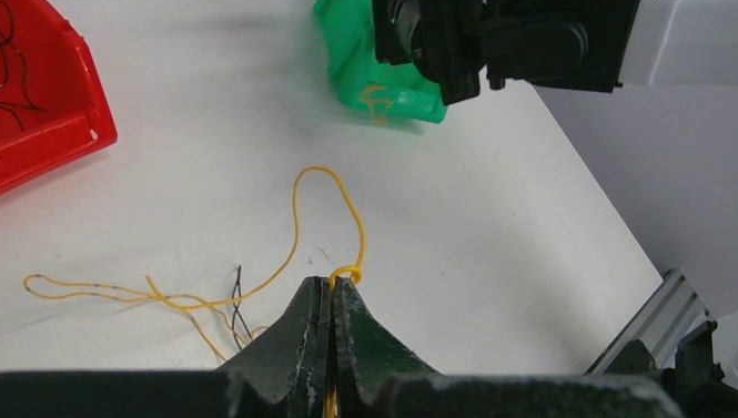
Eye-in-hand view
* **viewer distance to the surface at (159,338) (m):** 0.306
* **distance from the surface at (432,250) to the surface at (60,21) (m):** 0.352
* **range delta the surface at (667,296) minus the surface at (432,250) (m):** 0.195
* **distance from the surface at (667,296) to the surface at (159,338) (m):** 0.658
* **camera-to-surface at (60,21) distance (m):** 0.288
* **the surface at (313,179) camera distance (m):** 0.439
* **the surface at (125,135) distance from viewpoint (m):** 0.361
